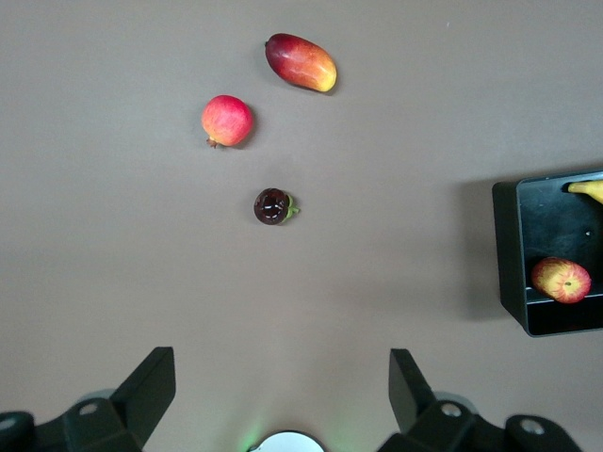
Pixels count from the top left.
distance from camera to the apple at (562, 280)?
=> Approx. 0.53 m
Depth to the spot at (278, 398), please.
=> Approx. 0.70 m
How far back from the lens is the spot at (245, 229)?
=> Approx. 0.66 m
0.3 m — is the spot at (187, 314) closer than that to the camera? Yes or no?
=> No
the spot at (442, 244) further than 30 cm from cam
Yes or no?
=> Yes
